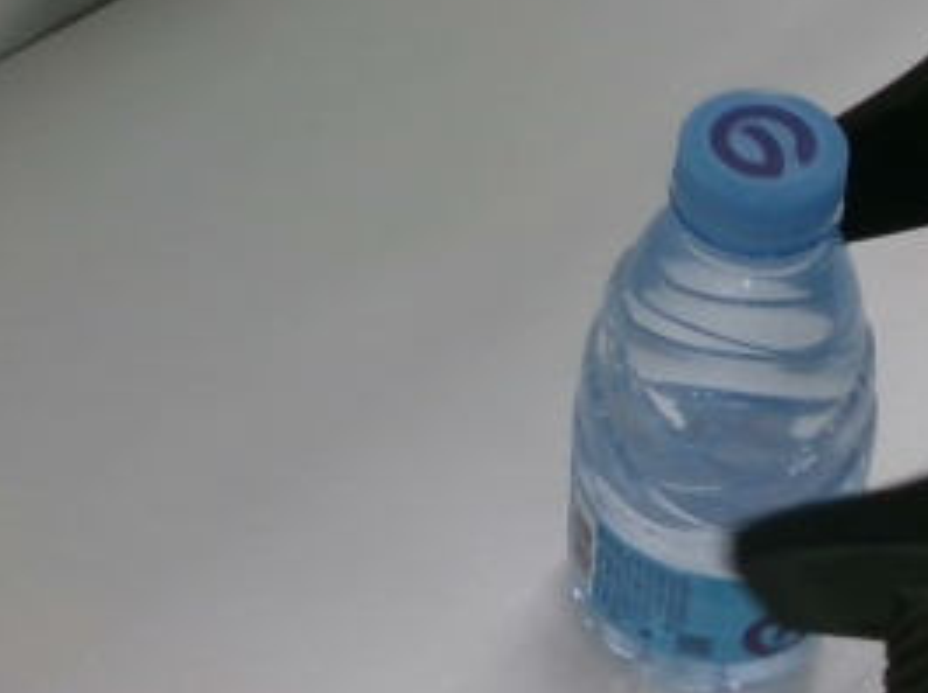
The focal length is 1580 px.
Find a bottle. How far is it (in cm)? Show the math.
Pixel: (726, 411)
Edge pixels: (579, 392), (873, 392)
Span in the image = 873 − 579 = 294 px
Actual span ≈ 5.9 cm
Distance = focal length × actual span / span in the image = 1580 × 5.9 / 294 = 31.7 cm
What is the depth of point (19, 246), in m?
0.52
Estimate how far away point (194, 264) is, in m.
0.51
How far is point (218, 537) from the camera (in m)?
0.44
